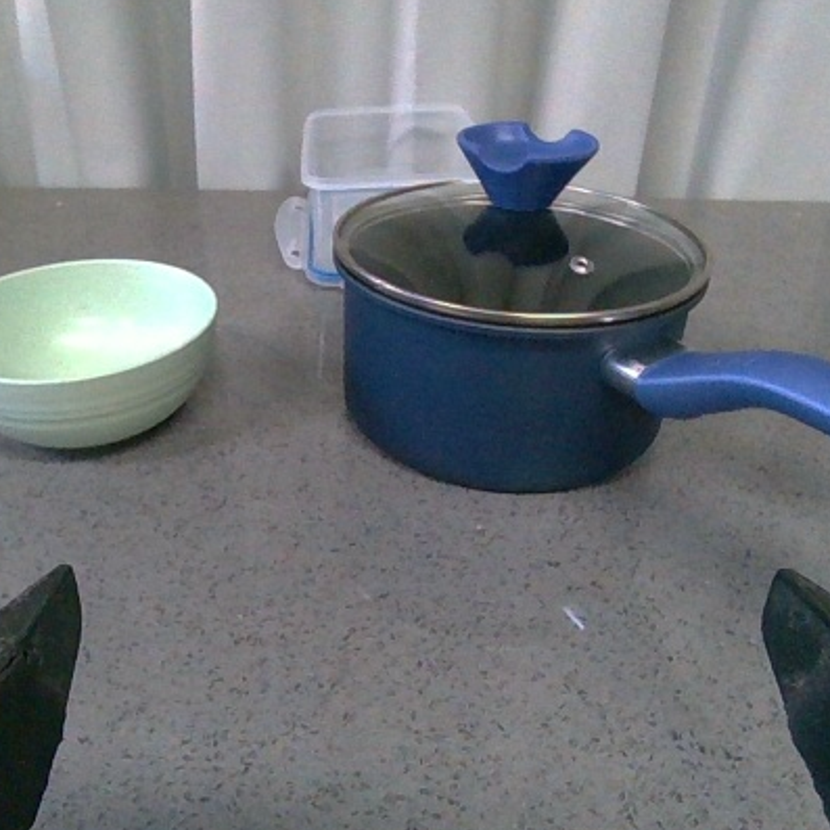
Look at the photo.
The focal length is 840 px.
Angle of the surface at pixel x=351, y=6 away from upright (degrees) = 0
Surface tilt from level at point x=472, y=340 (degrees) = 82
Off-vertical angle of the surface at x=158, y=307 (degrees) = 19
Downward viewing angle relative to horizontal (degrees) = 32
